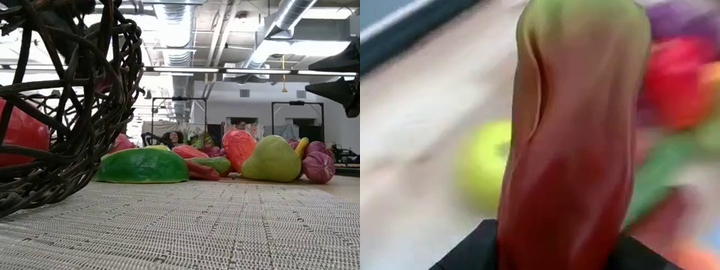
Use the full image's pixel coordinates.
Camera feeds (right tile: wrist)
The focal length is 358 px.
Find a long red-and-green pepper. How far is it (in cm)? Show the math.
Location: (573, 137)
Endpoints: (507, 170), (633, 183)
Apparent size = sqrt((633 - 507)^2 + (183 - 170)^2) = 127 px
True size ≈ 2.9 cm
Depth = focal length * true size / apparent size = 358 * 2.9 / 127 = 8.2 cm
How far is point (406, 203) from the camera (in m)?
0.288
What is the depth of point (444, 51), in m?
0.371
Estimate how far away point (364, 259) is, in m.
0.262
